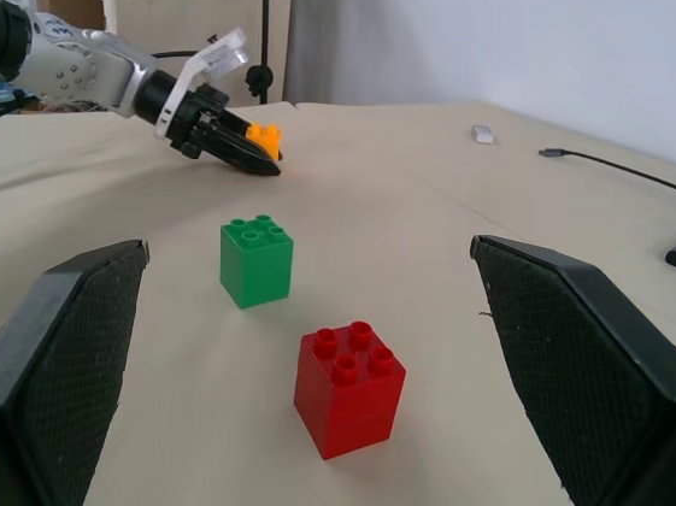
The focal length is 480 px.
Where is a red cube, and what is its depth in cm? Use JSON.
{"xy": [350, 382], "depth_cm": 17.0}
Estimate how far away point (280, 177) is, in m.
0.450
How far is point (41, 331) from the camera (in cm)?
6.3
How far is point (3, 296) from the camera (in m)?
0.260
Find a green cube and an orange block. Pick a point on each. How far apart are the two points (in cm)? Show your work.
Green cube: pixel (256, 247), depth: about 25.6 cm
Orange block: pixel (266, 137), depth: about 45.5 cm
Gap in the image plane: about 9.1 cm
Depth gap = 45.5 - 25.6 = 19.9 cm
Distance = sqrt(gap in the image plane^2 + depth gap^2) = sqrt(9.1^2 + 19.9^2) = 21.9 cm
